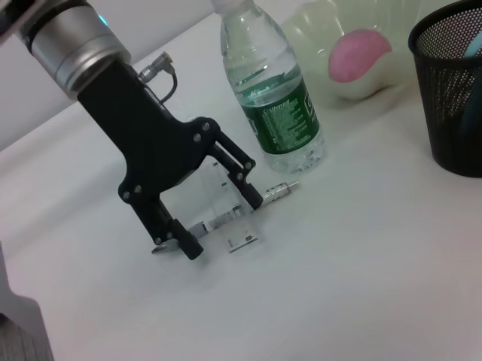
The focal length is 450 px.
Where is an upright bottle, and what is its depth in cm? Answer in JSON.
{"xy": [275, 89], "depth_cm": 37.1}
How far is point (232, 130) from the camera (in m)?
0.535
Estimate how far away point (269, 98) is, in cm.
37.4
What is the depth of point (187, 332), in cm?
34.1
